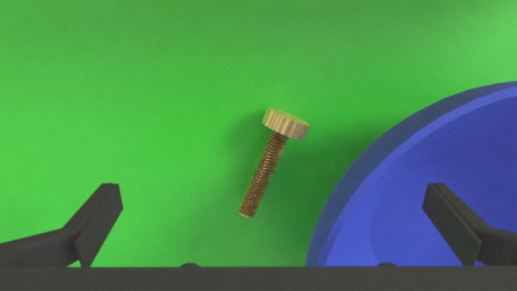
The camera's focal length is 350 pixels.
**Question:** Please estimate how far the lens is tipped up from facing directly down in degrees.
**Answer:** 18°

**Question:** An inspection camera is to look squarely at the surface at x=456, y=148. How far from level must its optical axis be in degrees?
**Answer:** 61°

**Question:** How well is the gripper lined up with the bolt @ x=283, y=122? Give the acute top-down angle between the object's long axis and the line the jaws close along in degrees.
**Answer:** 67°

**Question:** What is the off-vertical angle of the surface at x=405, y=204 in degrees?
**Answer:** 90°

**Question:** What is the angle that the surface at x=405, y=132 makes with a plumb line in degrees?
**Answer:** 3°

